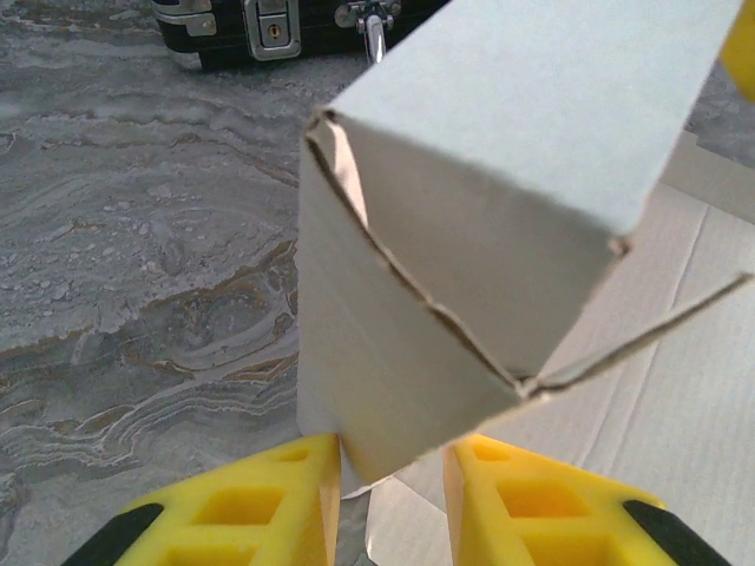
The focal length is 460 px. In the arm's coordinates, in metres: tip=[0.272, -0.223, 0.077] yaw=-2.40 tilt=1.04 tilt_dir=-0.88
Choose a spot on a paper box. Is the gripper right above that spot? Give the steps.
Paper box: at (480, 173)
Where the gripper would land: (389, 457)
Gap right in the image ~ 0.002 m
Gap up in the image ~ 0.009 m
Image right, in the arm's axes = (cos(yaw), sin(yaw)) = (cos(-2.40), sin(-2.40)) = (-0.737, -0.675)
Image up, in the arm's axes = (-sin(yaw), cos(yaw)) = (0.675, -0.737)
Move = gap right * image right + gap up * image up = 0.002 * (-0.737, -0.675) + 0.009 * (0.675, -0.737) = (0.005, -0.008) m
Target = tip + move = (0.272, -0.223) + (0.005, -0.008) = (0.277, -0.231) m
Distance to move = sqrt(0.005**2 + (-0.008)**2) = 0.009 m
Lined up (within 0.02 m)? 0.009 < 0.02, so yes
